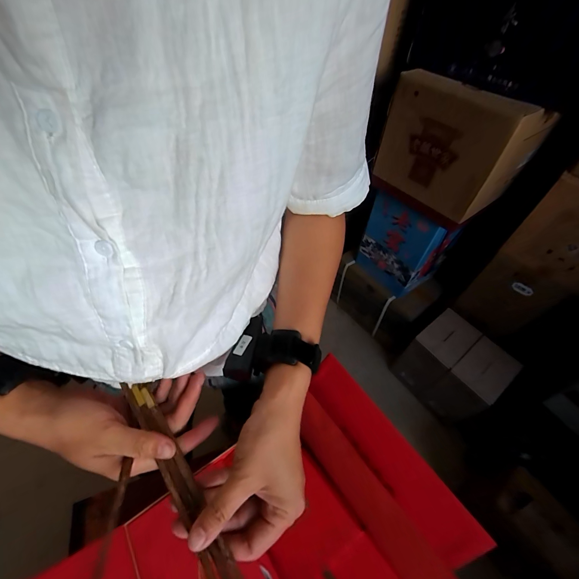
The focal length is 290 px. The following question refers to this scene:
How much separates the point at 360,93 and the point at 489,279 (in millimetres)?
1133

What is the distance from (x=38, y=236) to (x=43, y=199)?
0.02m

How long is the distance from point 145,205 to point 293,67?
120mm

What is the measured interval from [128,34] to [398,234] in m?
1.07

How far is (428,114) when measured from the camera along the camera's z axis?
2.492ft

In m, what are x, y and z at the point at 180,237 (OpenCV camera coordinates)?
(-0.074, -0.035, 0.199)

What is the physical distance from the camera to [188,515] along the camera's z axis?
238mm

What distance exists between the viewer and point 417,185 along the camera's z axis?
862mm

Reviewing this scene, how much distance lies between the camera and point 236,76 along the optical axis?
0.510 ft

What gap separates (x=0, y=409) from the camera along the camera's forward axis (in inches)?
9.75

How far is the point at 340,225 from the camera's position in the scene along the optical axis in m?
0.36

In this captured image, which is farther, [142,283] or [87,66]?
[142,283]

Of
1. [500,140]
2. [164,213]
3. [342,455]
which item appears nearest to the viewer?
[164,213]

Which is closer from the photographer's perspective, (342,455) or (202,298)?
(202,298)

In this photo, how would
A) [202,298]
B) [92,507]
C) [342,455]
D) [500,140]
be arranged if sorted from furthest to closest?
1. [500,140]
2. [92,507]
3. [342,455]
4. [202,298]

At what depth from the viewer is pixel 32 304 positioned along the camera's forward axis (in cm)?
18.8

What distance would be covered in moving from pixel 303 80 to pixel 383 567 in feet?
1.74

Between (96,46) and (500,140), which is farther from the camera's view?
(500,140)

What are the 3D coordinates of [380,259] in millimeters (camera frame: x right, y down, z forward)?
(388, -129, 1237)

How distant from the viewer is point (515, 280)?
1025 mm

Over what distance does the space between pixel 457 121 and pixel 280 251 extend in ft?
2.16

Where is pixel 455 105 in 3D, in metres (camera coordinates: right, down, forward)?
(0.406, -0.450, 0.713)

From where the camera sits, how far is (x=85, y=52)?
14.1 cm
